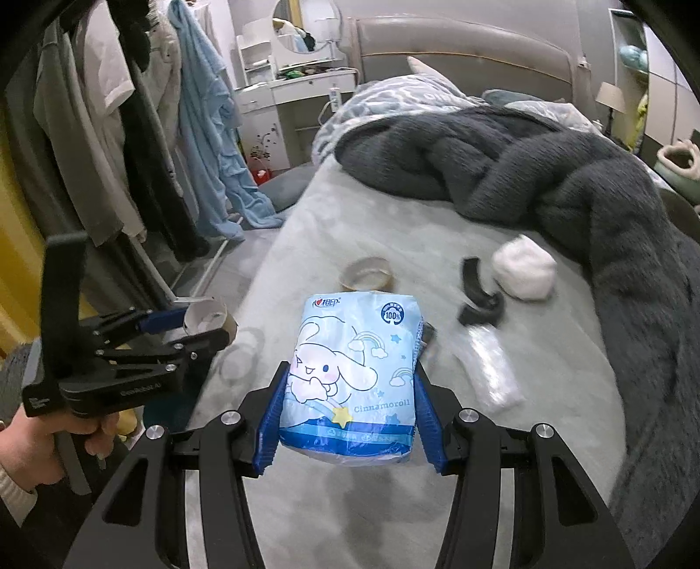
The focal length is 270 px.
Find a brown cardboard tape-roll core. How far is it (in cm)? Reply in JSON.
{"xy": [370, 273], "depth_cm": 26.4}
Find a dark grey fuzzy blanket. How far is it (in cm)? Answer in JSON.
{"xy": [506, 166], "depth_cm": 27.2}
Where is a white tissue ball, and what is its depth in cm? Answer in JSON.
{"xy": [523, 269], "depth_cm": 22.0}
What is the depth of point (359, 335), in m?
0.112
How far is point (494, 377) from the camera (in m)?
0.164
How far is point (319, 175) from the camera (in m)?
0.550
